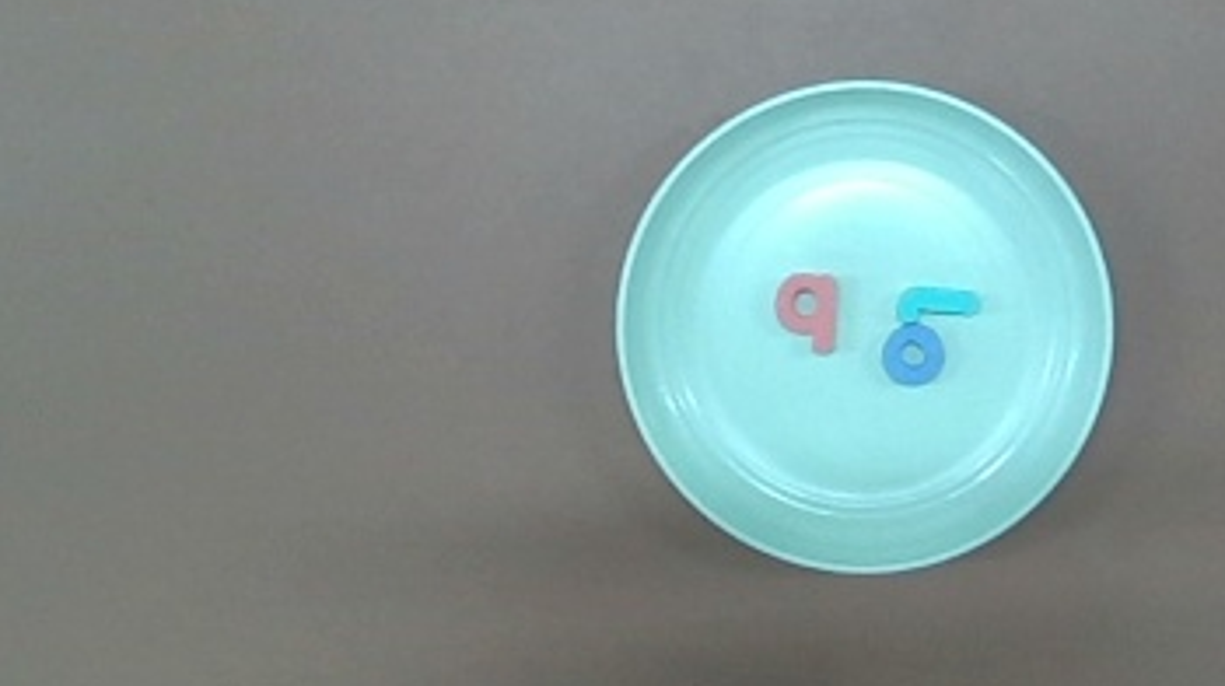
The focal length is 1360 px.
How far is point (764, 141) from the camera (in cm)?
54.6
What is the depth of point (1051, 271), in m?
0.548
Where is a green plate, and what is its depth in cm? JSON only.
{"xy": [866, 288], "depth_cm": 55.8}
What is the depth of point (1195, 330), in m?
0.562
